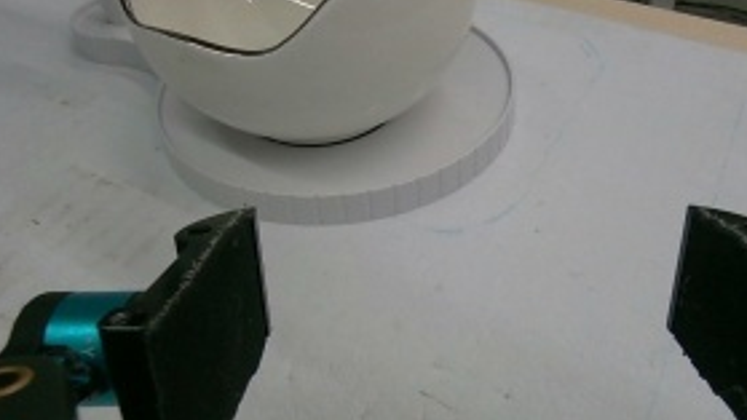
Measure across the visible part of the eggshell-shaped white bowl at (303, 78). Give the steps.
True size ≈ 11.3 cm
Edge pixels: (140, 49), (456, 49)
Size in pixels = 456 − 140 = 316 px
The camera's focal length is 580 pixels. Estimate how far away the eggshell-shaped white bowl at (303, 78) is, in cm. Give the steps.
Depth = focal length × true size / size in pixels = 580 × 11.3 / 316 = 20.7 cm
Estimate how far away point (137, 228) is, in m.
0.230
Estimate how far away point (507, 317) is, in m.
0.199
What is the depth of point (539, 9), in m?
0.348
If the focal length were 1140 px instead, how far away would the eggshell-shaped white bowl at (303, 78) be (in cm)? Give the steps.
Depth = focal length × true size / size in pixels = 1140 × 11.3 / 316 = 40.8 cm
